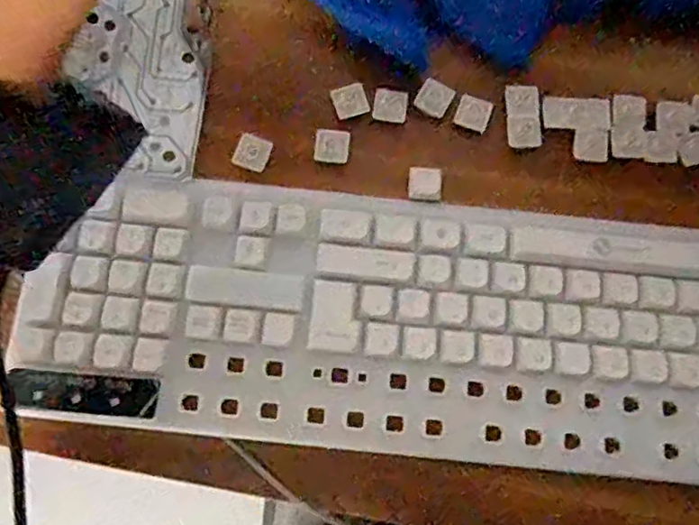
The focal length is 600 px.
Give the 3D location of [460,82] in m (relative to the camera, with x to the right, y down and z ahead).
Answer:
(0.061, -0.099, 0.334)

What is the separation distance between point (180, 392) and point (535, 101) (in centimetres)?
24.0

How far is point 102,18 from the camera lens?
330mm

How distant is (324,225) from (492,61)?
0.433 ft

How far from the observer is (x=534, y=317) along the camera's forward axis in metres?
0.30

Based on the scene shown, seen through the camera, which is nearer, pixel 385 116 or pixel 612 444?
pixel 612 444

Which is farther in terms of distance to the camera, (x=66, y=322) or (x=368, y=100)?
(x=368, y=100)

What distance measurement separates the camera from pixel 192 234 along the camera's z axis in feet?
1.01

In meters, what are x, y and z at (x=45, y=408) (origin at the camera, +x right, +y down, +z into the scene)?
(-0.143, 0.069, 0.285)

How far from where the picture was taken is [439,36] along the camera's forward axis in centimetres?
33.5

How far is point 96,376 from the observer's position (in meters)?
0.29

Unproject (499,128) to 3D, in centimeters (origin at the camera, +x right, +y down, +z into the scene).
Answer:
(8.2, -7.3, 33.2)

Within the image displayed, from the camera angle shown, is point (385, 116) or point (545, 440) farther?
point (385, 116)

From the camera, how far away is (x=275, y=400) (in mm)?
290

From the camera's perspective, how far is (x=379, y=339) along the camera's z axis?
0.30m

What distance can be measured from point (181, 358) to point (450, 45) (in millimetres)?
220

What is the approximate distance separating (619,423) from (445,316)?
97mm

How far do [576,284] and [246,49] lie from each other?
21.9 cm

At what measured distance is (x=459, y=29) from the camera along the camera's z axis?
335mm

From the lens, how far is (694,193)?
1.074ft

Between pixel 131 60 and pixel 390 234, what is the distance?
0.564 ft
